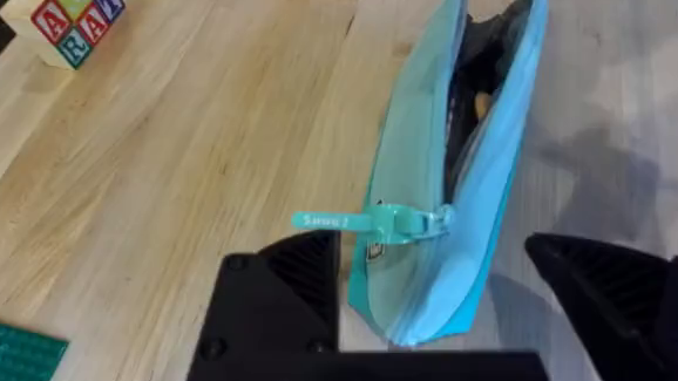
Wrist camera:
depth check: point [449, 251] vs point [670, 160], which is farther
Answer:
Point [670, 160]
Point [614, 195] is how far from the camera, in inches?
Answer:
11.3 inches
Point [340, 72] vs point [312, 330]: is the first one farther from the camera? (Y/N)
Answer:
Y
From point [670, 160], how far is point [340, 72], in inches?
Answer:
9.9 inches
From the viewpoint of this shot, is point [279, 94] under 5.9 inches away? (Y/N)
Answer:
N
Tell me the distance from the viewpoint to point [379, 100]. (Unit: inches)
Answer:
13.5 inches
